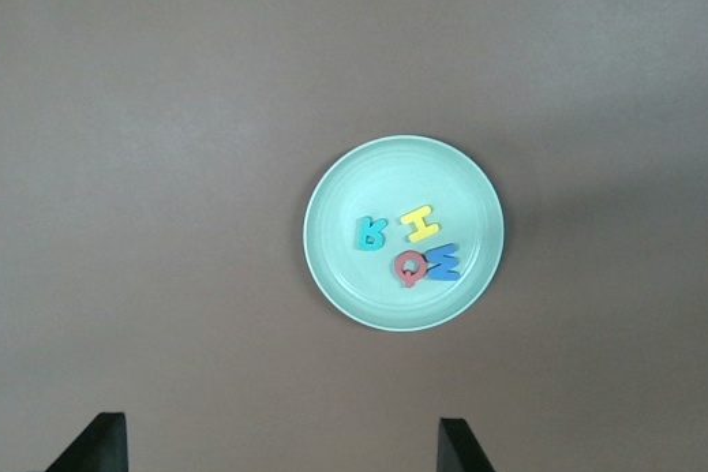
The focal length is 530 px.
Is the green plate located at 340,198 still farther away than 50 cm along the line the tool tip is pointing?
no
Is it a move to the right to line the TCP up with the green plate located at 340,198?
yes
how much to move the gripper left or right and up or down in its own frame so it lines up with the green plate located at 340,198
3.4 cm to the right and 7.6 cm up
